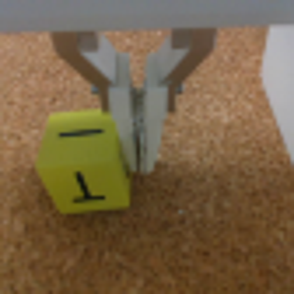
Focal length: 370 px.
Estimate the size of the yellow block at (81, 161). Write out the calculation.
Actual size ~ 4.4 cm
Edge pixels: (77, 114), (86, 212)
Size in pixels = sqrt((86 - 77)**2 + (212 - 114)**2) = 98 px
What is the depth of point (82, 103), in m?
0.230
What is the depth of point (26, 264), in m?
0.158
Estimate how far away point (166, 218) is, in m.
0.175
